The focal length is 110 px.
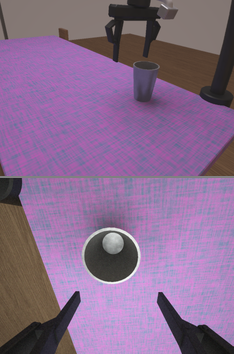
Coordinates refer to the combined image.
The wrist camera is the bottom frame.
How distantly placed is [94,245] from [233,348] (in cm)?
17.2

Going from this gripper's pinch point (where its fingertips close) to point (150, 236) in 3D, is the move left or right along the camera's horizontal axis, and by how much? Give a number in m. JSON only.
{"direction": "right", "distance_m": 0.066}

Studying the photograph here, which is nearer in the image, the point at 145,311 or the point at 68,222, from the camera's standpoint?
the point at 68,222

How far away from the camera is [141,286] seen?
0.264 m

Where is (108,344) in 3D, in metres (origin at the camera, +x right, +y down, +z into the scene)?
(-0.025, 0.251, 0.344)

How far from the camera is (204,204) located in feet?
0.651

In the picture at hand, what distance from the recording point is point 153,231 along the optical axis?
0.215m

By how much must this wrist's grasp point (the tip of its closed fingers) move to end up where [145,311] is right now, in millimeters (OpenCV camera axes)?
(76, 82, 147)

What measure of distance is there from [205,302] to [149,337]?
190mm

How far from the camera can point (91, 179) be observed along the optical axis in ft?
0.597

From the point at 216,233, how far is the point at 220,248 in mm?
35

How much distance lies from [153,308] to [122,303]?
3.46 inches

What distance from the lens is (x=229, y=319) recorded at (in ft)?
1.014

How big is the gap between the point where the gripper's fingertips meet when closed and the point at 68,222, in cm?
16.9

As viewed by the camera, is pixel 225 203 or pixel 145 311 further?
pixel 145 311

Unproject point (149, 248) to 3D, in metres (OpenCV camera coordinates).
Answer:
(0.070, -0.037, 0.228)

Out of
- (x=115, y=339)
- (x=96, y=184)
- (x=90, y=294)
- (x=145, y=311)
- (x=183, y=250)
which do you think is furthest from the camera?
(x=115, y=339)

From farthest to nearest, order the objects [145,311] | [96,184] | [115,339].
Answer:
[115,339] > [145,311] > [96,184]

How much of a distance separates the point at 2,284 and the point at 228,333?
1967 millimetres

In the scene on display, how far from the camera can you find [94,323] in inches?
12.16

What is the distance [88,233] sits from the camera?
215 mm

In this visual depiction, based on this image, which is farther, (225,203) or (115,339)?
(115,339)

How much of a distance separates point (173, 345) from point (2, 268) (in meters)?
1.729

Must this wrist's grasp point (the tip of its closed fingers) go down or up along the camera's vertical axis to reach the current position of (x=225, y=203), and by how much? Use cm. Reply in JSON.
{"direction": "up", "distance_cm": 15.7}

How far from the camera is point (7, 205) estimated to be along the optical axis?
3.212 ft

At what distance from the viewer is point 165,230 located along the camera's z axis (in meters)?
0.214

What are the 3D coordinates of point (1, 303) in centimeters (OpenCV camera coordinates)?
(-151.7, 49.4, 140.0)
